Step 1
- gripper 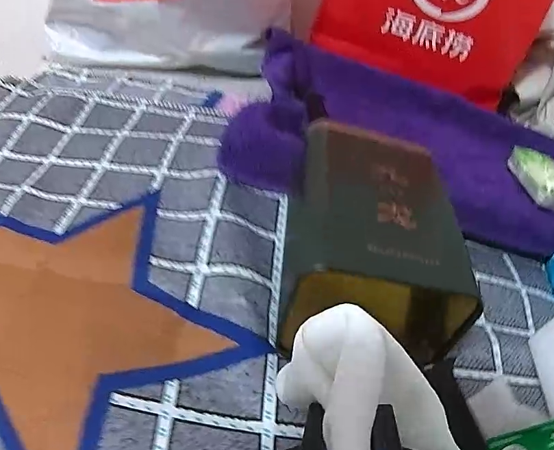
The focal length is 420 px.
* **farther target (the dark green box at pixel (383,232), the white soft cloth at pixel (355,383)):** The dark green box.
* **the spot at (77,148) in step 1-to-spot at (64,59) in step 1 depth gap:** 100 millimeters.
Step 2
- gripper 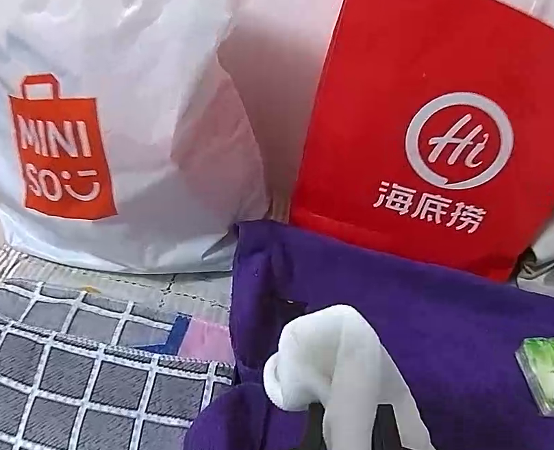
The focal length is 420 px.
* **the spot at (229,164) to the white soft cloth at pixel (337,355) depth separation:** 185 millimeters.
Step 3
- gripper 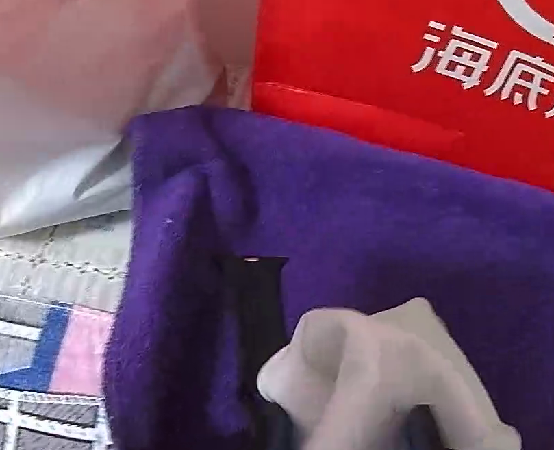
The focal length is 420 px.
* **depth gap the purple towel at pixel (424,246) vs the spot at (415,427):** 96 millimeters.
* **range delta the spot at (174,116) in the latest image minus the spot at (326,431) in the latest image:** 64 millimeters.
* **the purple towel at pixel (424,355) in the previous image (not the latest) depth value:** 323 millimeters.
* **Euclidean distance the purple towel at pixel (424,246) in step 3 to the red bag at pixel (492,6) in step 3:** 117 millimeters.
